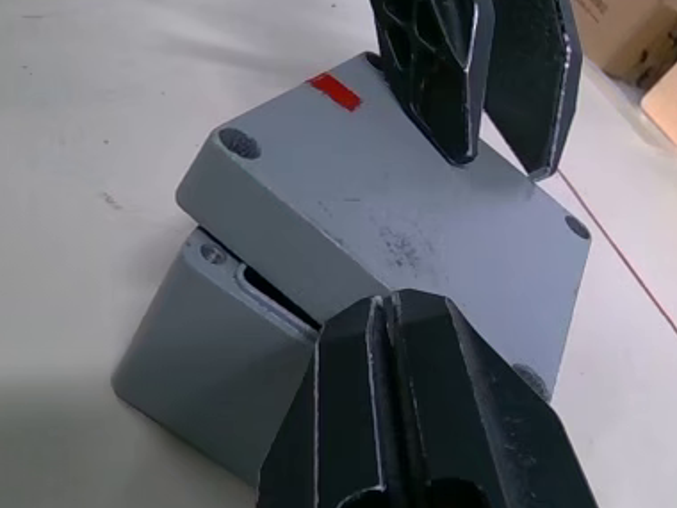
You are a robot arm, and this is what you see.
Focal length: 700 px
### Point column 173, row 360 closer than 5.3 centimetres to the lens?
No

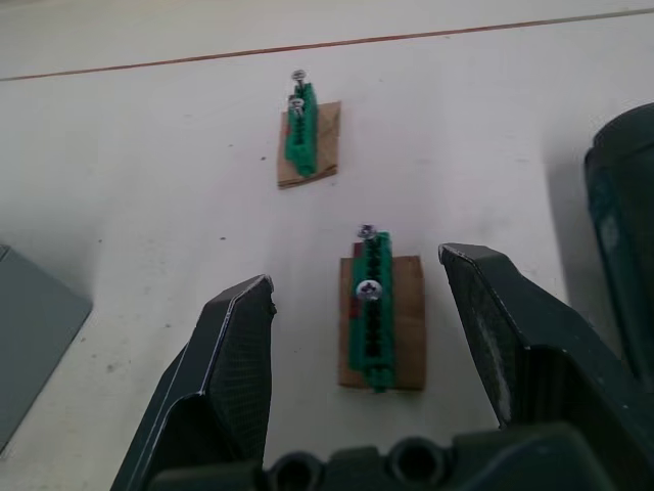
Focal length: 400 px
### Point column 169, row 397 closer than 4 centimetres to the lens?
No

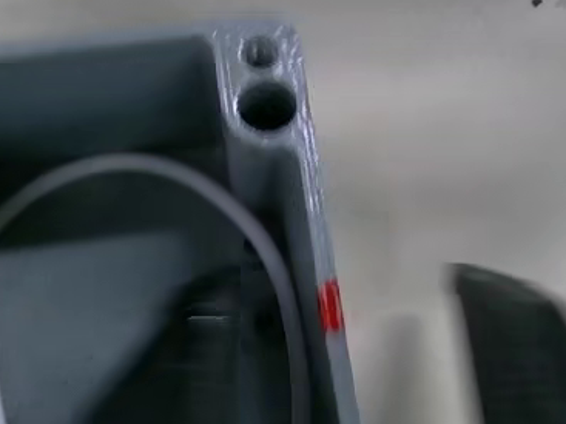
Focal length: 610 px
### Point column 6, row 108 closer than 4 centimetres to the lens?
No

